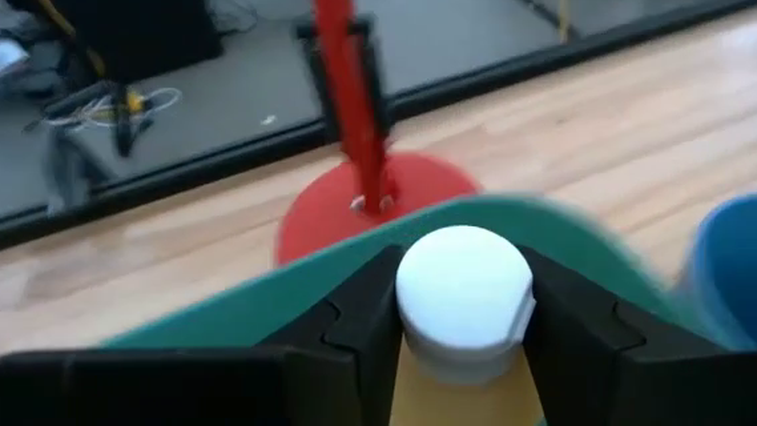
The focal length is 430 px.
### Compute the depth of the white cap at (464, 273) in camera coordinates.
roughly 8.8cm

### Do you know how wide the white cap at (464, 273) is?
roughly 2.7cm

